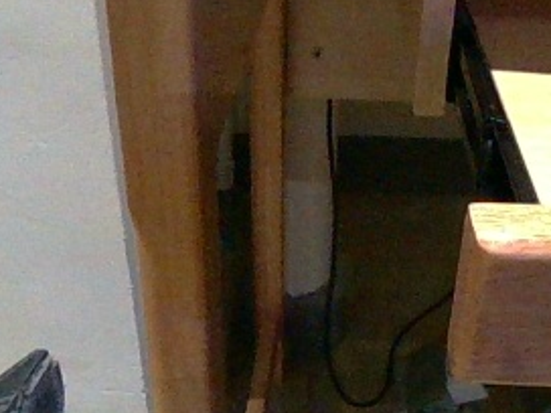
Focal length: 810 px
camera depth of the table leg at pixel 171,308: 17.0 in
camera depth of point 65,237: 29.9 in
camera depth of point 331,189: 39.0 in
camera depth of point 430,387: 42.8 in
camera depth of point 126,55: 14.0 in
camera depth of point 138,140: 14.9 in
